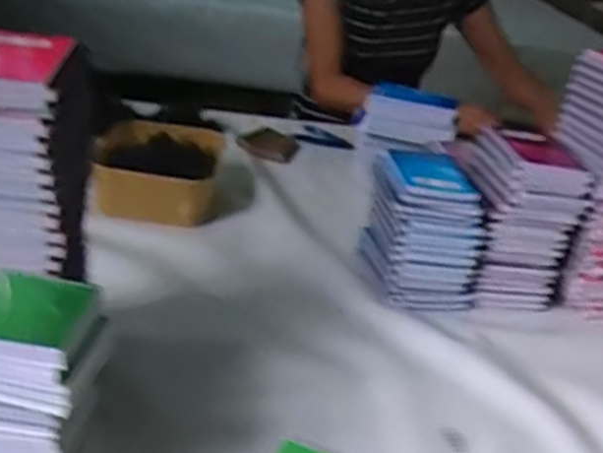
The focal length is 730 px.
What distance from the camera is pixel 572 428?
66.7cm

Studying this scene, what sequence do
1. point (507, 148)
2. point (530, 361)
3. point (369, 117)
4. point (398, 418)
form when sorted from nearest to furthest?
point (398, 418)
point (530, 361)
point (507, 148)
point (369, 117)

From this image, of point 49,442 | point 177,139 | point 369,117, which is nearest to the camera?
point 49,442

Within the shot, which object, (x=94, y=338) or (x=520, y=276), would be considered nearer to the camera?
(x=94, y=338)

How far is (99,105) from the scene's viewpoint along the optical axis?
1.097 meters

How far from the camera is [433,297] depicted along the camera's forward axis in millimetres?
825

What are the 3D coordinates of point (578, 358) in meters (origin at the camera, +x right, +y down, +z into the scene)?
(0.287, 0.137, 0.768)

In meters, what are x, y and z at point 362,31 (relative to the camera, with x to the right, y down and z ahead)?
(0.117, -0.375, 1.411)

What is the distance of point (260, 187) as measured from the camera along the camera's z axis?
1032 mm

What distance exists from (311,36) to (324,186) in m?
0.446

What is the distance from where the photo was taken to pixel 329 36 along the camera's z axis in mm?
1380

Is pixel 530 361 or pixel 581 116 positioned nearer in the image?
pixel 530 361

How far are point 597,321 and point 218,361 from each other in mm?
468

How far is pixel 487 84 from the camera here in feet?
5.355

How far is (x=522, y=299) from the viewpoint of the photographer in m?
0.849

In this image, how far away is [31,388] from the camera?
0.432 m

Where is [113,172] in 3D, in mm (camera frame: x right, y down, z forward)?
(-247, -70, 955)

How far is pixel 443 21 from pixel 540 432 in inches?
42.29

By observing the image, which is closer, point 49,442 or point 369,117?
point 49,442

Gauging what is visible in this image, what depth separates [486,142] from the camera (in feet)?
2.825

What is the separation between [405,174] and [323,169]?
1.106 ft

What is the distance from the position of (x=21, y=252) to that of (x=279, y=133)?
0.736 m

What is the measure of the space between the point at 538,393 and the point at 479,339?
0.095m
